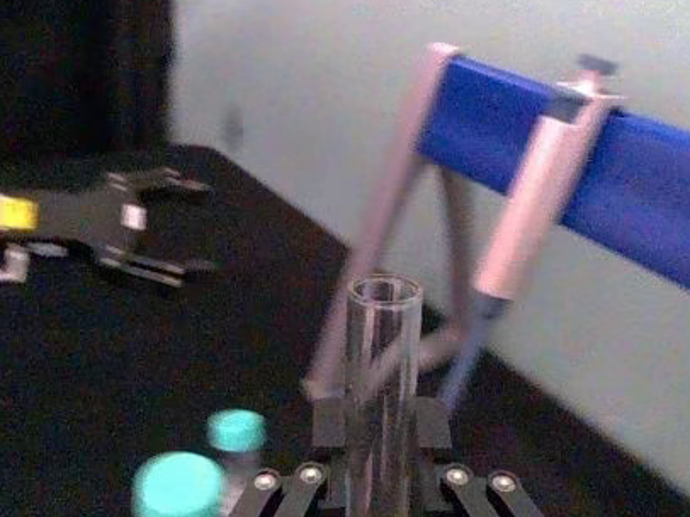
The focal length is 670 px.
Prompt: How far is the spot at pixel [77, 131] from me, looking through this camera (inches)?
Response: 40.2in

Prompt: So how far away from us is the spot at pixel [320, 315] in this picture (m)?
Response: 0.629m

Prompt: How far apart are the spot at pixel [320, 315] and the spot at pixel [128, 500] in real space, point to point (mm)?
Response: 249mm

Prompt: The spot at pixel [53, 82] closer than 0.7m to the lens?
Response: No

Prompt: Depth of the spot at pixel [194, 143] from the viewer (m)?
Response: 1.027m

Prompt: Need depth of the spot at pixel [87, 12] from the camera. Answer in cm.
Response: 94.8cm

